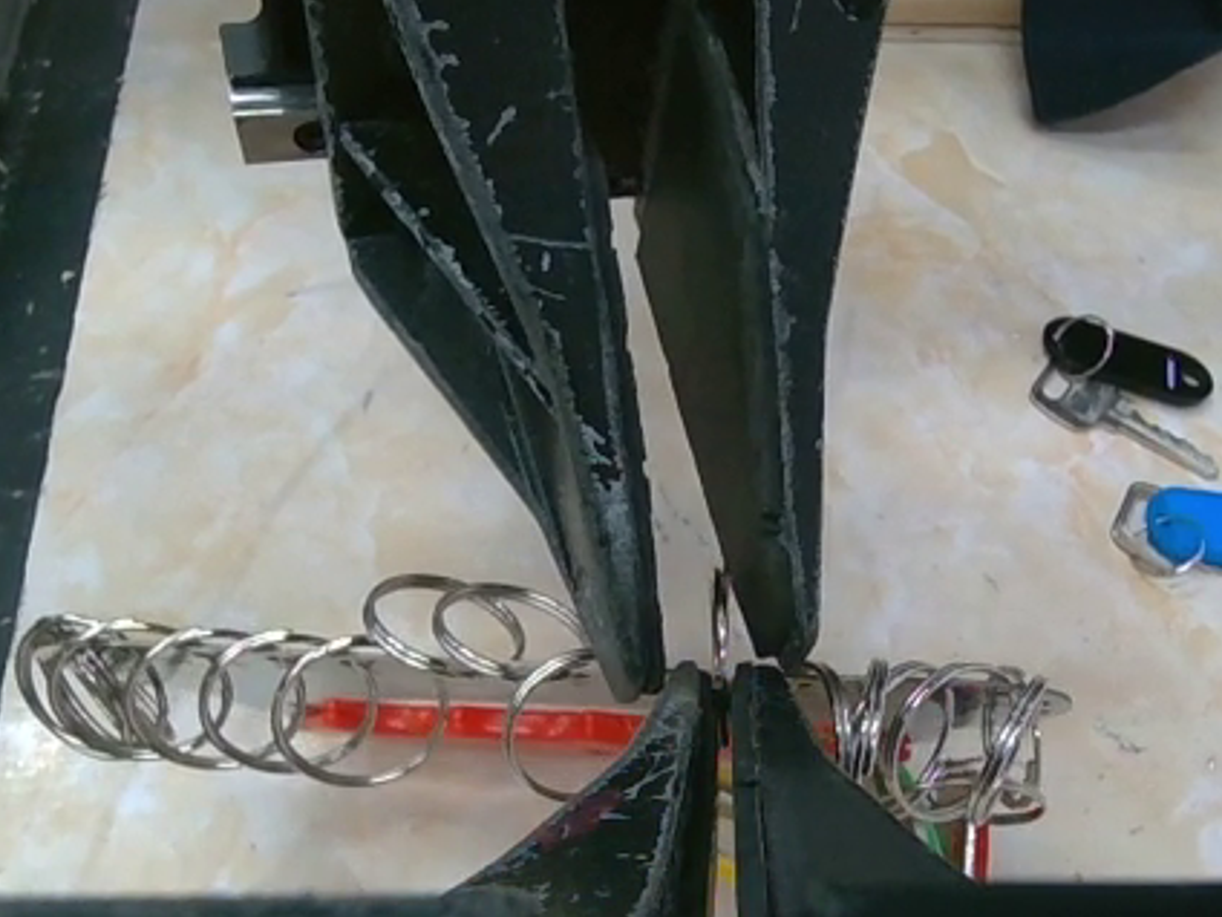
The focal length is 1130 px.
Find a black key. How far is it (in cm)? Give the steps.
Location: (1122, 359)
Opposite edges: (1045, 337), (1212, 383)
Apparent span = sqrt((1212 - 1045)^2 + (383 - 337)^2) = 173 px
Actual span: about 4.8 cm
Depth = focal length * actual span / apparent span = 1130 * 4.8 / 173 = 31.4 cm
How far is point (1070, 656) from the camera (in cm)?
26.0
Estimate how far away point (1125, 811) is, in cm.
24.0
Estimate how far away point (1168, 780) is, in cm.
24.6
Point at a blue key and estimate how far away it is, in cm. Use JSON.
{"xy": [1200, 529], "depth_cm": 27.7}
